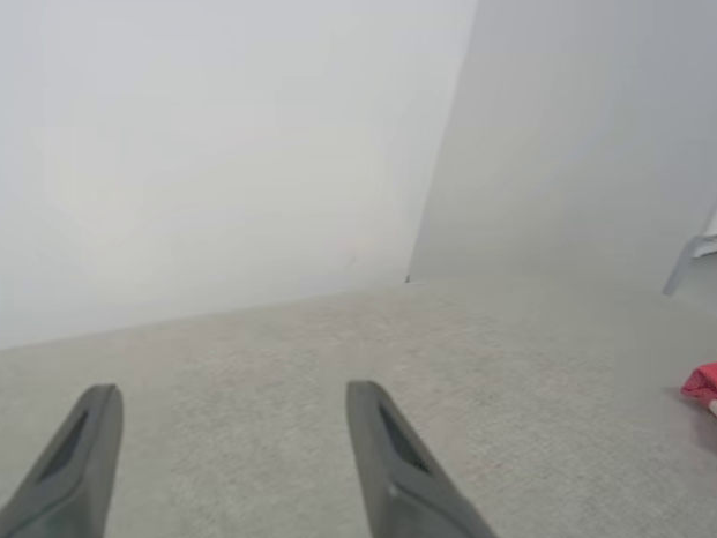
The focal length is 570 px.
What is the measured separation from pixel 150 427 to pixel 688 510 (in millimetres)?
245

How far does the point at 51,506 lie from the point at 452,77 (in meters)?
0.685

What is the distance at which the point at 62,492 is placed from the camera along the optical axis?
0.066 meters

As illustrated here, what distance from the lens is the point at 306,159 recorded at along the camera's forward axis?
23.58 inches

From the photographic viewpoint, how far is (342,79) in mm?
590

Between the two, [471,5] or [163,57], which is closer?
[163,57]

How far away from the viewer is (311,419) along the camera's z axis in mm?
263

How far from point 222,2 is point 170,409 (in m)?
0.364

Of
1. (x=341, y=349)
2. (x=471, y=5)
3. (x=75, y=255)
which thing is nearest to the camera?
(x=341, y=349)

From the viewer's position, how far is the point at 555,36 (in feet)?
2.735

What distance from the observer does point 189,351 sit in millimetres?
307

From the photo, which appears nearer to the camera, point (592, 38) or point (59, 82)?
point (59, 82)

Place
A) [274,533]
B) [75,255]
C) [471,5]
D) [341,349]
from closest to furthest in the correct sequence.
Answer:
1. [274,533]
2. [341,349]
3. [75,255]
4. [471,5]

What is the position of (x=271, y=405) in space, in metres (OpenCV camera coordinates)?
(-0.041, 0.066, 0.267)

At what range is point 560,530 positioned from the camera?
0.768 feet

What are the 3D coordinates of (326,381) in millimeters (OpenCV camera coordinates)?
(-17, 60, 299)

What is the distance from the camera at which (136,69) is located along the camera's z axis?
0.453 m

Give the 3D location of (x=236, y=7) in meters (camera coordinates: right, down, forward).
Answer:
(-0.102, -0.217, 0.487)

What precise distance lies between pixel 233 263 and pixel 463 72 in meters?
0.341

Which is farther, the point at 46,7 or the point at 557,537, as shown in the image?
the point at 46,7

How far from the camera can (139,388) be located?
260 millimetres

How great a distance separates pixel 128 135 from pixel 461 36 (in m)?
0.389

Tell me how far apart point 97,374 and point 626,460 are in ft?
0.879
